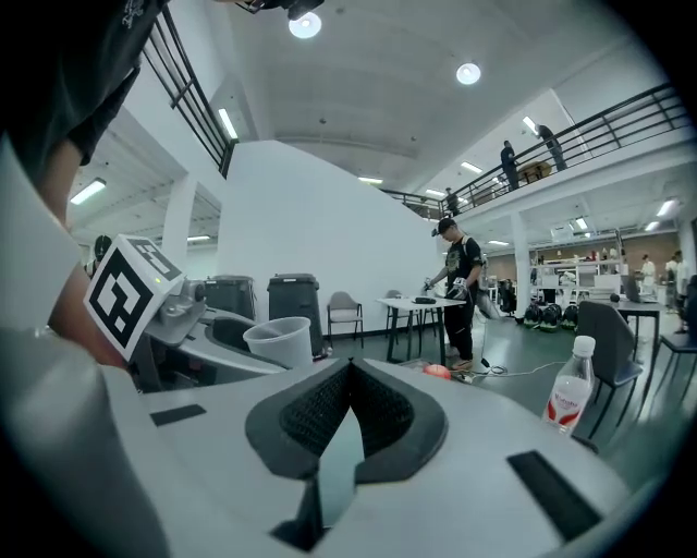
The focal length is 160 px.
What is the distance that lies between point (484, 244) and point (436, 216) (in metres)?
2.129

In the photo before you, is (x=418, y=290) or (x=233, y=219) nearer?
(x=233, y=219)

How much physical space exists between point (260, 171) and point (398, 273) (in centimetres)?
296.3

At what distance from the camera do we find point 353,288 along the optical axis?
2.597 m

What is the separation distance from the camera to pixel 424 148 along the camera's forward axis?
15.376ft

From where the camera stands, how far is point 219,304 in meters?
1.514

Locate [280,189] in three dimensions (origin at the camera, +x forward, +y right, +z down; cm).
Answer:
(237.3, -114.2, -144.5)

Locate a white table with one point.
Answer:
[419,303]

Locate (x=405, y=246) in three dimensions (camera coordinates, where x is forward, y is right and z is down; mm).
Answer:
(2883, 1001, -564)

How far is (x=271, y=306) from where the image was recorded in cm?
172.0

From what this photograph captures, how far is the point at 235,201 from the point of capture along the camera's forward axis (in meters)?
2.237

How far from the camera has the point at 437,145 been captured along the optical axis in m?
4.246

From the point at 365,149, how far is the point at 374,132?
81.0 cm

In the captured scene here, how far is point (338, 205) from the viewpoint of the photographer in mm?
2573

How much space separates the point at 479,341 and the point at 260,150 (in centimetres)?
485.8

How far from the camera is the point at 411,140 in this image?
4.394 metres

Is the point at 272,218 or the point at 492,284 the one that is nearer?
the point at 272,218

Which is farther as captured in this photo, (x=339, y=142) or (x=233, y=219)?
(x=339, y=142)
